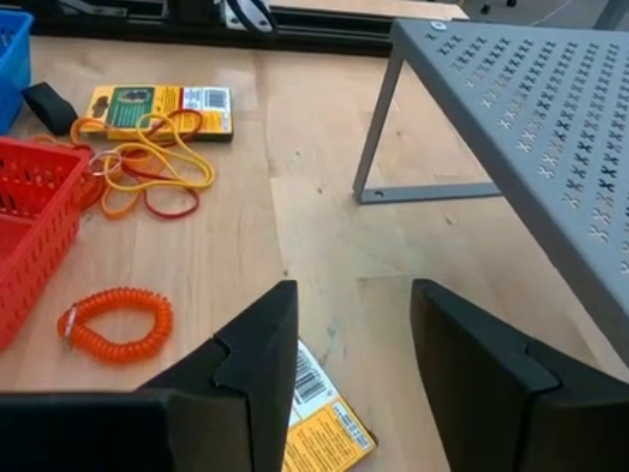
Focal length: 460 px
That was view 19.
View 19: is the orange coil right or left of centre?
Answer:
left
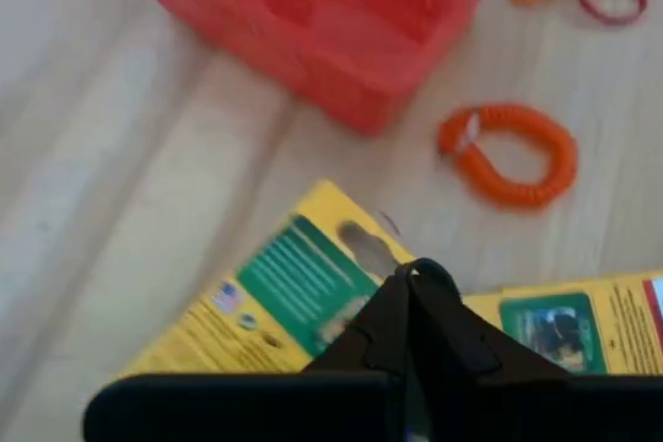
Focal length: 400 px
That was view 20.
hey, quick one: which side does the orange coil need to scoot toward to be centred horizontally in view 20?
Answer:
left
